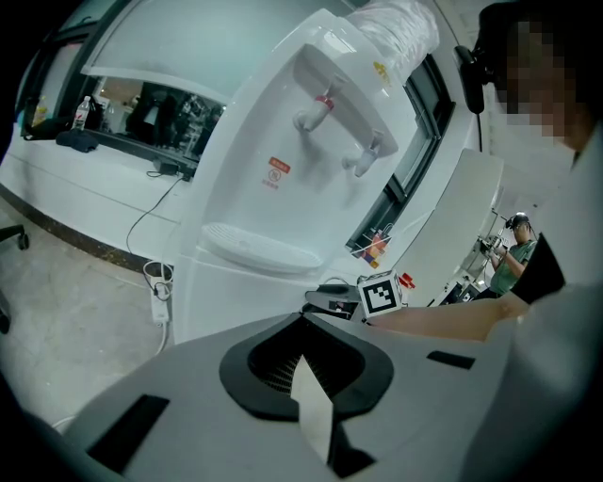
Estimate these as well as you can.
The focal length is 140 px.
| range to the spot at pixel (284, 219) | 252 mm |
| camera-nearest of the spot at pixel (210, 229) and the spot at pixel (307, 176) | the spot at pixel (210, 229) |
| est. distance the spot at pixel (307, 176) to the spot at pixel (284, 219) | 85 mm |
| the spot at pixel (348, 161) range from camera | 233 mm |
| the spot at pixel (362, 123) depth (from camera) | 188 mm |
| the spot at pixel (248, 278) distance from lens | 249 mm |
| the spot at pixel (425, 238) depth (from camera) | 957 mm |
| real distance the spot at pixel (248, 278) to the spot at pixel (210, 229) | 112 mm |
